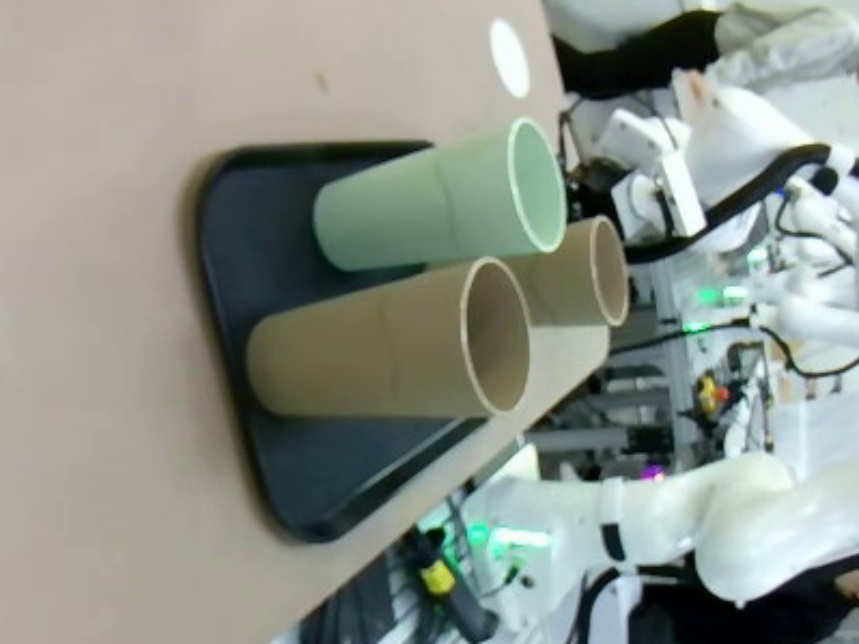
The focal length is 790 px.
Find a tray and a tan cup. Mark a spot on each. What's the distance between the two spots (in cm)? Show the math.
Tray: at (326, 470), depth ≈ 53.9 cm
Tan cup: at (431, 343), depth ≈ 39.3 cm
Gap in the image plane ≈ 9.8 cm
Depth gap = 53.9 - 39.3 = 14.6 cm
Straight-line distance = √(gap in the image plane² + depth gap²) = √(9.8² + 14.6²) = 17.6 cm
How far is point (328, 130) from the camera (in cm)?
55.7
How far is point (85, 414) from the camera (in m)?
0.377
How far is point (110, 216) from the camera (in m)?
0.391
